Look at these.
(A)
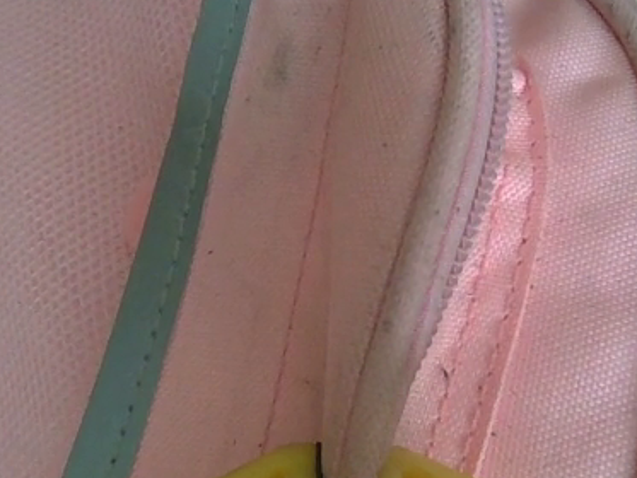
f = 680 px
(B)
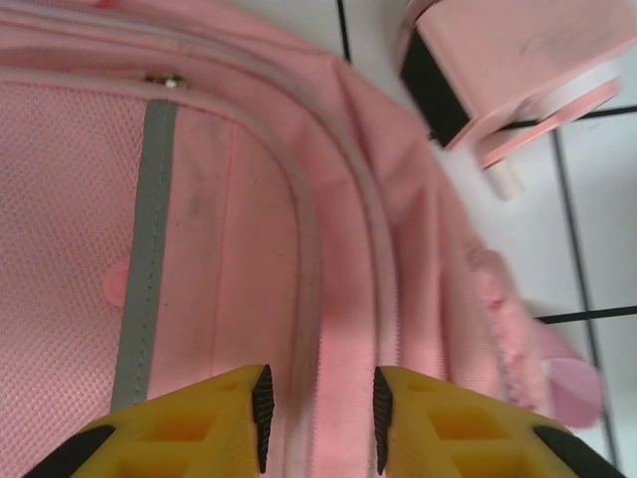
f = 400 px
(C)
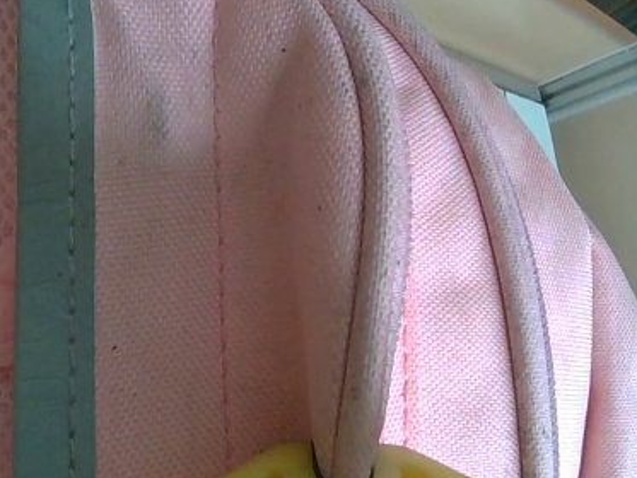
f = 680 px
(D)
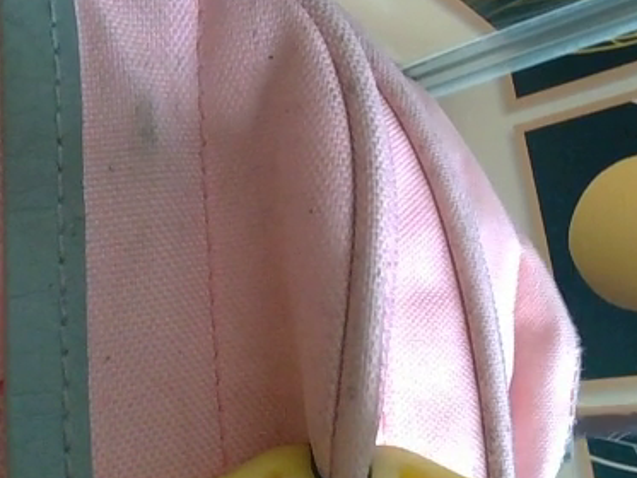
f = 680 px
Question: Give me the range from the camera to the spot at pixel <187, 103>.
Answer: 96 mm

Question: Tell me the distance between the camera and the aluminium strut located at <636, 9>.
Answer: 745 mm

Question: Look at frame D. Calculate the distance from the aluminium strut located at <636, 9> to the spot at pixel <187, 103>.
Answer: 786 mm

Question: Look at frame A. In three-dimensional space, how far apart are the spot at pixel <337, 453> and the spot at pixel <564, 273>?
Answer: 50 mm

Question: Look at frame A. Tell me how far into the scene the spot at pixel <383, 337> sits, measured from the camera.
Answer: 77 mm

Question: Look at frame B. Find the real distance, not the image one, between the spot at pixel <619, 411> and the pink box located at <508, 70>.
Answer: 170 mm

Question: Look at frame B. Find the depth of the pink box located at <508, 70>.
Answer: 151 mm

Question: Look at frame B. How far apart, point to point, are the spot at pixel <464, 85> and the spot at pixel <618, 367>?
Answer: 157 mm

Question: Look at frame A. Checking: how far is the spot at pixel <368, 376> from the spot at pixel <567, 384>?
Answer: 41 mm

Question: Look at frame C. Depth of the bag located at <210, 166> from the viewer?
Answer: 106 mm

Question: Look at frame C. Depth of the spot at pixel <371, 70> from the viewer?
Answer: 94 mm

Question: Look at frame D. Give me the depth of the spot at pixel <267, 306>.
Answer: 92 mm

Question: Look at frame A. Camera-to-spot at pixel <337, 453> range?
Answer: 78 mm

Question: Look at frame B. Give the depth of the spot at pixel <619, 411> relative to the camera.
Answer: 189 mm

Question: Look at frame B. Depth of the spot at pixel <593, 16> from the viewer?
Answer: 150 mm

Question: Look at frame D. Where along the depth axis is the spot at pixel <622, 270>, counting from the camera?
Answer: 770 mm

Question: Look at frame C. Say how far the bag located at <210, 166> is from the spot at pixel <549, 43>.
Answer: 712 mm

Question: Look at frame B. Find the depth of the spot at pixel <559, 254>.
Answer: 196 mm

